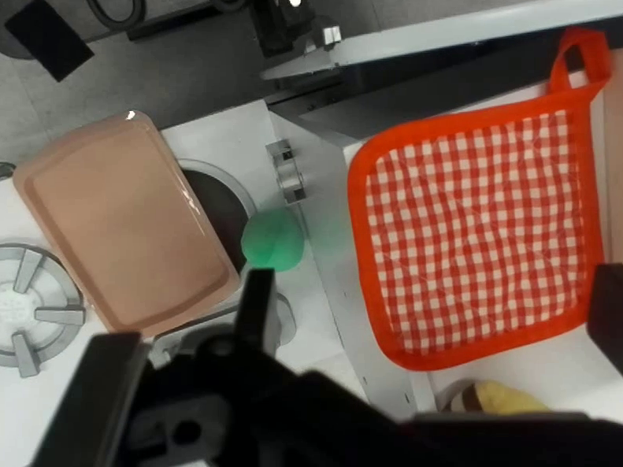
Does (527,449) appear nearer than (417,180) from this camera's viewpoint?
Yes

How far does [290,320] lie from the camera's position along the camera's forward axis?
633mm

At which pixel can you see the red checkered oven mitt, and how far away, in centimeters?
(473, 231), 24.4 centimeters

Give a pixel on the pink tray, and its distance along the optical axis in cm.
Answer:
(128,220), 59.7 cm

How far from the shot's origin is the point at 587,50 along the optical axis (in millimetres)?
229

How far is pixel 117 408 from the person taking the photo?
3.61 inches

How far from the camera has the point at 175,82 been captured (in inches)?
39.07

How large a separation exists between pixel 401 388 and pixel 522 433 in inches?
8.53

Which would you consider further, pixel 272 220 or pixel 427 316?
pixel 272 220

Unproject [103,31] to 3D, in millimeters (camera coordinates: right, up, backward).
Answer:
(-116, 113, -325)

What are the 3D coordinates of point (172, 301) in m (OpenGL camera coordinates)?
(-0.148, -0.072, -0.623)

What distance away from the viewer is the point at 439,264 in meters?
0.242

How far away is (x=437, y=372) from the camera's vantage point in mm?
259

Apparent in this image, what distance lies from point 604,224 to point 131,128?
45.7 cm

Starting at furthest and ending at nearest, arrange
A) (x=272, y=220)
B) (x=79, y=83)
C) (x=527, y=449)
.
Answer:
(x=79, y=83) → (x=272, y=220) → (x=527, y=449)

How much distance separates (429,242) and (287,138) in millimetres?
261

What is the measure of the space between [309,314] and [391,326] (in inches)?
15.95

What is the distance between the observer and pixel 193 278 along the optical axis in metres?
0.619

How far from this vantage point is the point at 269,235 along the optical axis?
0.571m
